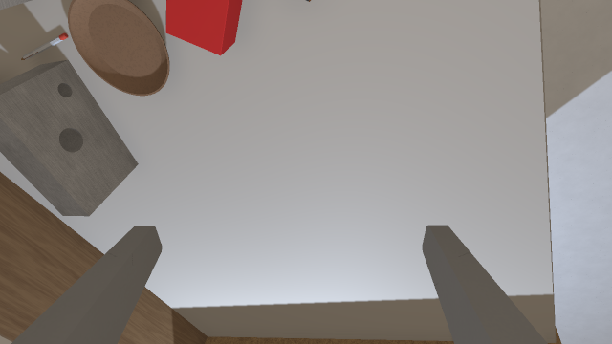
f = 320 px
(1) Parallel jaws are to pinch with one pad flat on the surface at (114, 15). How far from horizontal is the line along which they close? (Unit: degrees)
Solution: 90
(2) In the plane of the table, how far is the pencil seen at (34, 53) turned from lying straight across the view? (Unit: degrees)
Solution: 23
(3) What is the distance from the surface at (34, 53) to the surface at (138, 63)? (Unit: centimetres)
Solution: 18.0
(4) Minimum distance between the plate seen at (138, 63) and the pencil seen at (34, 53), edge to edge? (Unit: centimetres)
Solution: 2.4
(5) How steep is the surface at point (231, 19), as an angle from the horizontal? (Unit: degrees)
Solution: 90
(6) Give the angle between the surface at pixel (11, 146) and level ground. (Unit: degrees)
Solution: 0
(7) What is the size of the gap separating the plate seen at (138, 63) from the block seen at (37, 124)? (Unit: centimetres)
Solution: 4.9
